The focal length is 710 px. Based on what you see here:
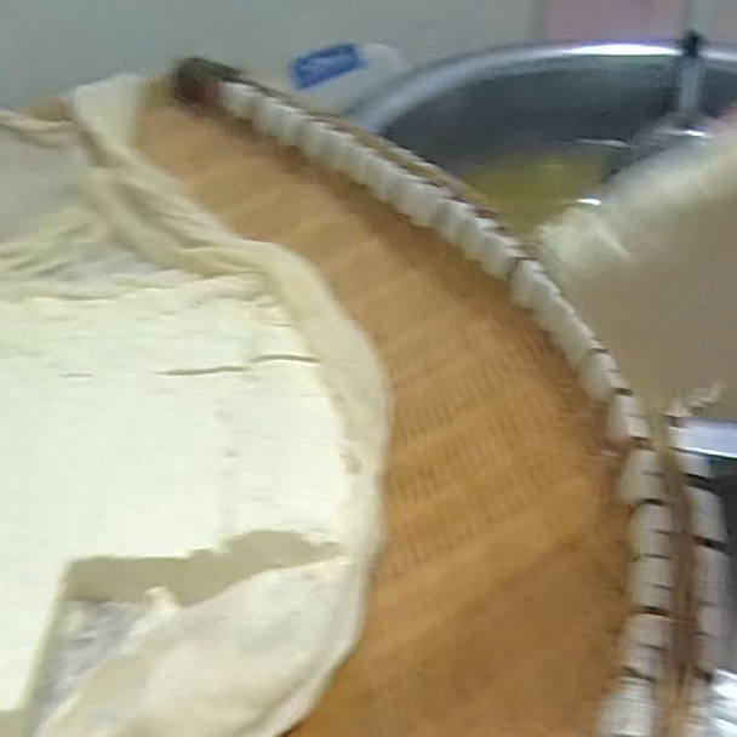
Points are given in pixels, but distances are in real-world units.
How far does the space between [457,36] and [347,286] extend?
2.389ft

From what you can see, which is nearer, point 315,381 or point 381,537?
point 381,537

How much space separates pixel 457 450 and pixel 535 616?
102 mm

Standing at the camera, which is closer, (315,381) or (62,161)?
(315,381)

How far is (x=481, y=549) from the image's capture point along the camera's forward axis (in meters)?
0.316

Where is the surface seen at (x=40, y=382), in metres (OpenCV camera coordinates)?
(-0.202, 0.009, 0.435)

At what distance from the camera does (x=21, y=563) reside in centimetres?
35.8

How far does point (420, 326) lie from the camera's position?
420 millimetres

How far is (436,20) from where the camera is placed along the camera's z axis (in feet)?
3.324

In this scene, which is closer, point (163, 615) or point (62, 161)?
point (163, 615)

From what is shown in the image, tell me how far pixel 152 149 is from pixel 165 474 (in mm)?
272

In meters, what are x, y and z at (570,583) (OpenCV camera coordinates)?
(0.079, 0.085, 0.277)

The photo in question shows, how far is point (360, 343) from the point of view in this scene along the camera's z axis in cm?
41.9

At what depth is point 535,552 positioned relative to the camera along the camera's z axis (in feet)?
0.980

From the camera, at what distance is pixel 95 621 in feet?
1.196

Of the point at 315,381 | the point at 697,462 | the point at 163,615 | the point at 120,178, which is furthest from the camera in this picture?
the point at 120,178

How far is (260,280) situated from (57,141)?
234 millimetres

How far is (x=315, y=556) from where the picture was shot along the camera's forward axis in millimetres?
334

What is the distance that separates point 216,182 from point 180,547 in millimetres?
285

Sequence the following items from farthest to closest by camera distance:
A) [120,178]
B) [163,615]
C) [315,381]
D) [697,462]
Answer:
1. [120,178]
2. [315,381]
3. [163,615]
4. [697,462]

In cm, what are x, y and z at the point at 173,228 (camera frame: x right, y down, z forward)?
(-14.1, -10.1, 51.1)

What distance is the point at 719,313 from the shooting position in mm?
168
